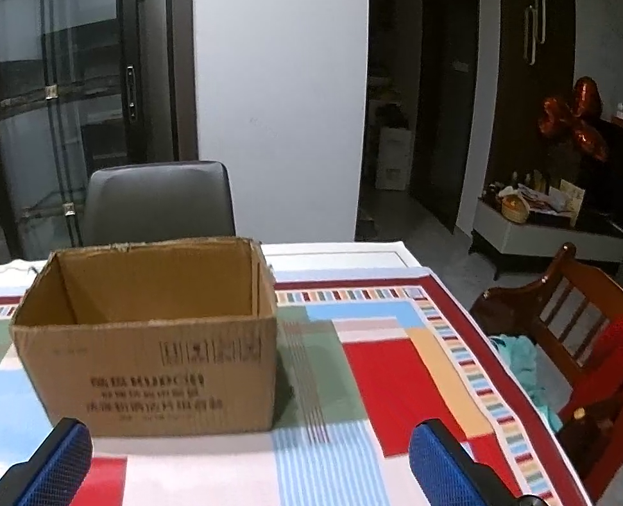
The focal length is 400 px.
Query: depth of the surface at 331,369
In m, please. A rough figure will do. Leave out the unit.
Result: 0.46
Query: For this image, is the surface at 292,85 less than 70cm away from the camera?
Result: no
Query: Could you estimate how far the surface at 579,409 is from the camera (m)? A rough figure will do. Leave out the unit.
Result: 0.46
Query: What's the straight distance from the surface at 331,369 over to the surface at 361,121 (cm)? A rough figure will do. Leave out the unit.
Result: 110
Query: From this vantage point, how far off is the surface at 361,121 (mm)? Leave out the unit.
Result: 1365
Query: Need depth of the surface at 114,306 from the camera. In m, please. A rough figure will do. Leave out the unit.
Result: 0.41
